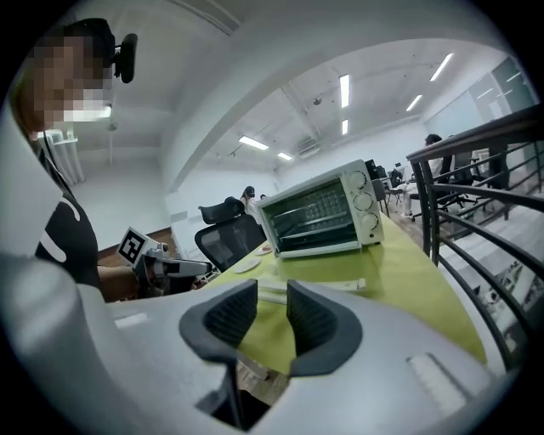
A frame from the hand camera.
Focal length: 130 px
How far from the camera would you say the point at (355, 132) is, in meters? Leave out the unit. 4.3
Any idea how far the point at (345, 228) is from the point at (274, 209), in meters? Leave out the unit. 0.3
At which pixel can you see an oven, and how far away, in meters? (320, 212), 0.5 m
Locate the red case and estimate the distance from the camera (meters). not in view
